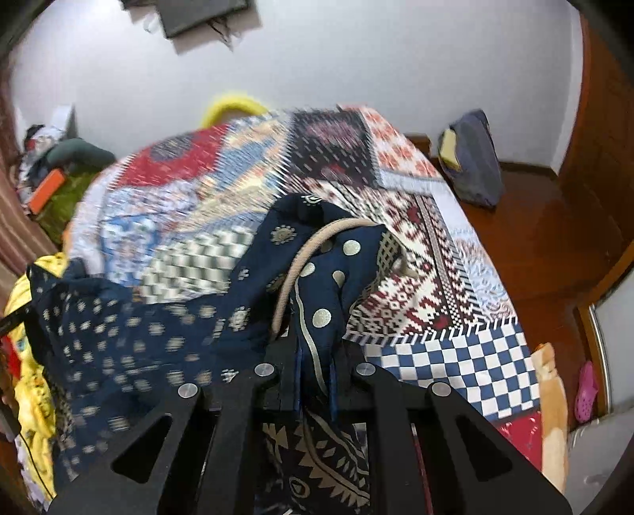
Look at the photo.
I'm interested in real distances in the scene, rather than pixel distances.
The vector from the point at (103, 264) to the point at (353, 246) has a length of 18.0 inches.
The point at (426, 68) sits 29.6 inches from the camera.
The extra depth of the point at (484, 184) over the point at (103, 264) is 21.9 inches.
The distance between the lens and the point at (356, 136) is 15.1 inches.
The camera sees the point at (331, 93) at a depth of 35.7 inches.
The distance between the lens and the point at (222, 142) is 16.6 inches.
The estimated depth of the point at (353, 246) from the camera is 4.5 inches.
A string stretched from the point at (331, 93) to the point at (426, 68) would measure 18.6 inches.
